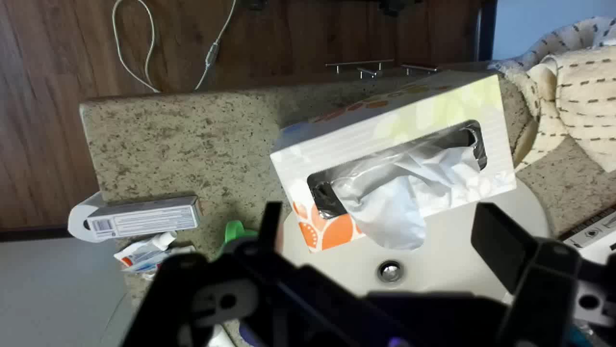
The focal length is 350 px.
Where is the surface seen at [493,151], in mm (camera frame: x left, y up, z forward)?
(-176, 22, 342)

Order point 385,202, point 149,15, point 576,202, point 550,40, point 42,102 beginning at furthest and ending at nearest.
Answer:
point 42,102, point 149,15, point 576,202, point 550,40, point 385,202

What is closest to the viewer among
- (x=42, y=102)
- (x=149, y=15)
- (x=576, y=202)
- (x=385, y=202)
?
(x=385, y=202)

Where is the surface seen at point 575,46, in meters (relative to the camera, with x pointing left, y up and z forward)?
(-0.320, 0.154, 0.427)

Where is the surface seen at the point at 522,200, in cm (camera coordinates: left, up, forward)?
(-30.3, -3.8, 50.7)

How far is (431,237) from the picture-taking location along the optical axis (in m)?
0.652

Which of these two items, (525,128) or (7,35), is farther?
(7,35)

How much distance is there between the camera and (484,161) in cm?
34.5

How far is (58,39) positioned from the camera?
1209 mm

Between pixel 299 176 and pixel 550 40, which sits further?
pixel 550 40

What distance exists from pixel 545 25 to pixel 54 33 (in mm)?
1559

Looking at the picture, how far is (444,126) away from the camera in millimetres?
333

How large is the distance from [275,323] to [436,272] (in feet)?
2.126

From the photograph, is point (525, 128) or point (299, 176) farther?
point (525, 128)

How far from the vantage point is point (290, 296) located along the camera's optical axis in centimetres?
8.7

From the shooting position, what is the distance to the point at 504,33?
111.1 cm

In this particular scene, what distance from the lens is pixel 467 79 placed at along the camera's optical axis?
0.340 metres

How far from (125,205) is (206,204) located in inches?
4.36

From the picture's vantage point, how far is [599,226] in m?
0.475

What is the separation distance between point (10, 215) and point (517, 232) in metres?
1.864

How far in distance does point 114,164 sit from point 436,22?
3.647 ft

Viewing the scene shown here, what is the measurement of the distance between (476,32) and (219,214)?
1.124m

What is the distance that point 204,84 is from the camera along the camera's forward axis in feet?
4.151
